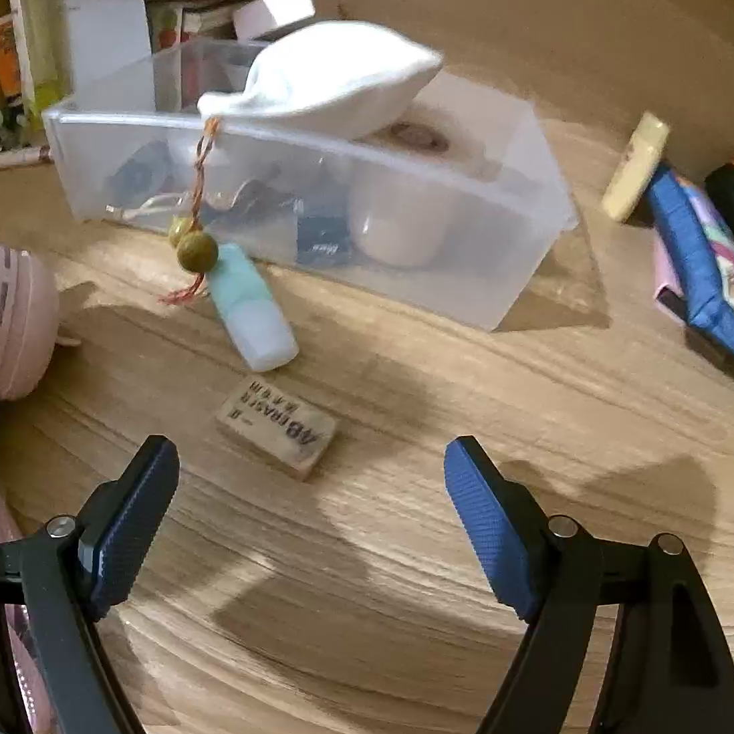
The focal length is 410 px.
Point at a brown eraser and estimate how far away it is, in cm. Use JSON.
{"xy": [269, 418], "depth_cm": 14.1}
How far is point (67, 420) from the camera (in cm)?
14.3
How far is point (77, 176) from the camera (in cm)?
19.1
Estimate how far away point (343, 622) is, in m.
0.11
